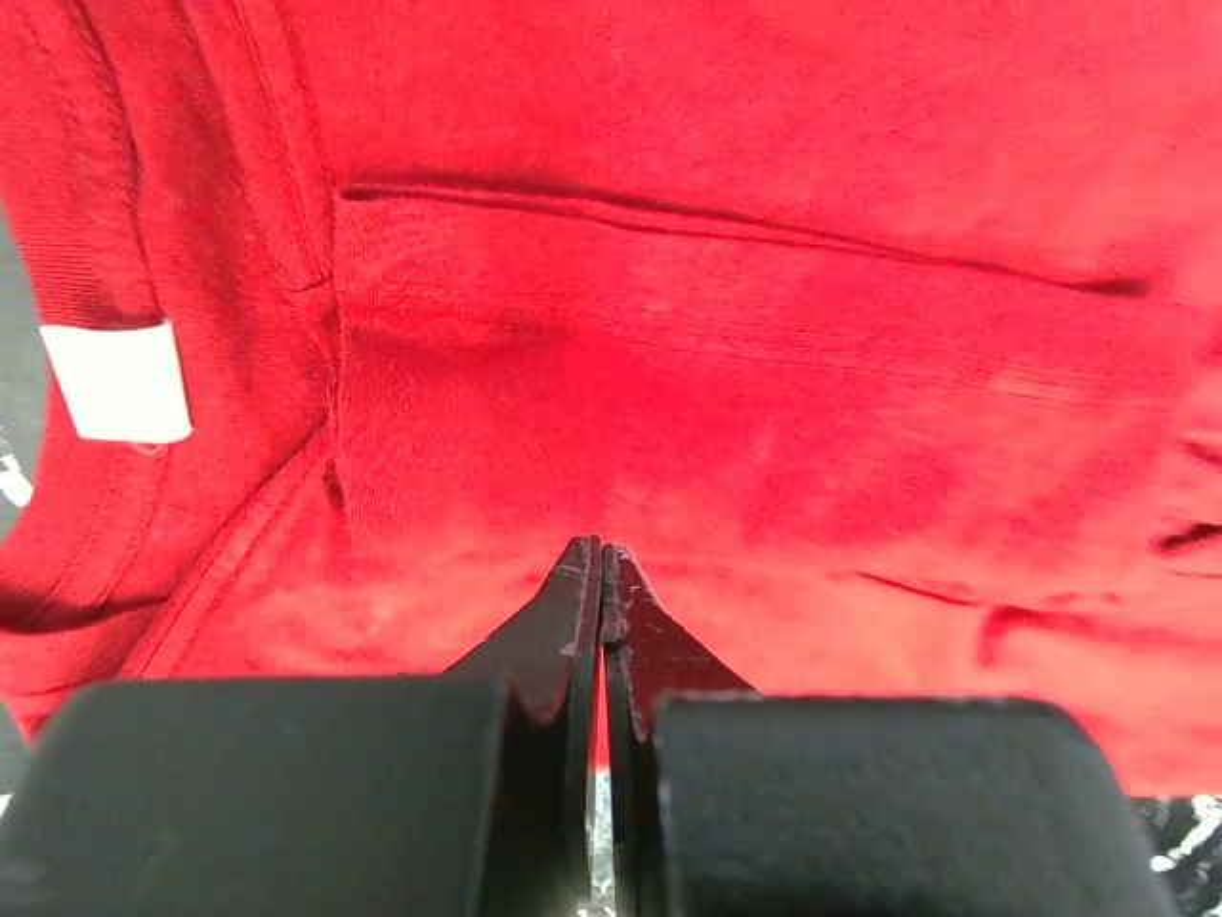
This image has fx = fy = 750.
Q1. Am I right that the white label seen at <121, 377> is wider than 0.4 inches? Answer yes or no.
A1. Yes

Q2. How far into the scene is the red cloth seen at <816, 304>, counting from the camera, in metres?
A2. 0.164 metres

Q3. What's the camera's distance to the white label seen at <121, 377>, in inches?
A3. 5.9 inches

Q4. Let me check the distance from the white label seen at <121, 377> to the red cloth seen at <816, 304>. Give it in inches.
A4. 5.8 inches

